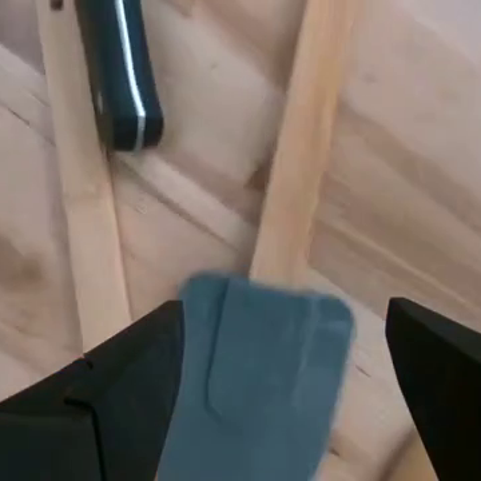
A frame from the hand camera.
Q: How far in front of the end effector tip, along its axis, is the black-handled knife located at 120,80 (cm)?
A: About 4.8 cm along the axis.
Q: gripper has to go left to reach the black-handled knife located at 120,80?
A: Yes.
